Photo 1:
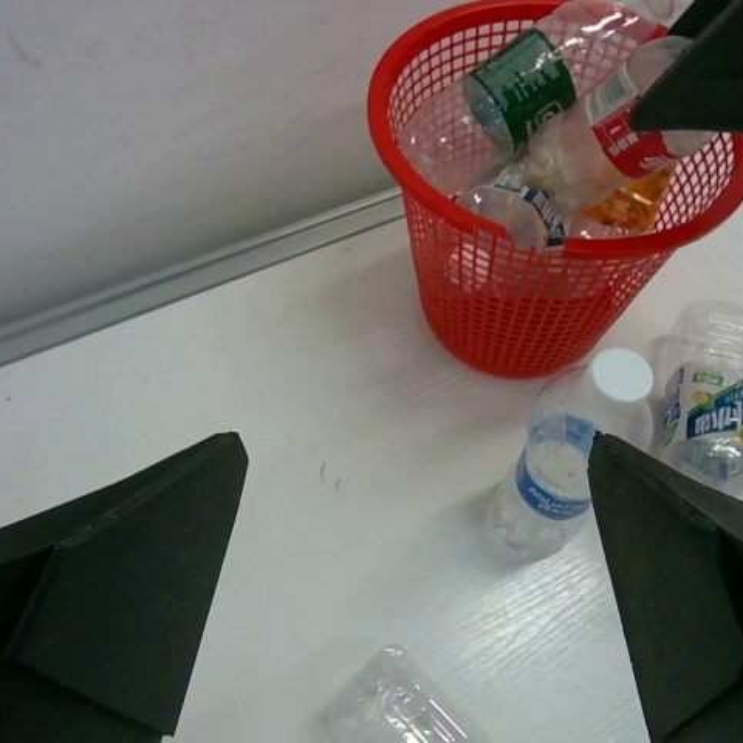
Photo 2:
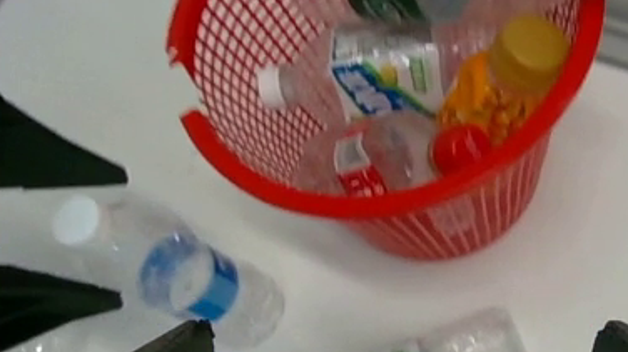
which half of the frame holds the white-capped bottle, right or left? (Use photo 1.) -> right
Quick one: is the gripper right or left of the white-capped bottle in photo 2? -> right
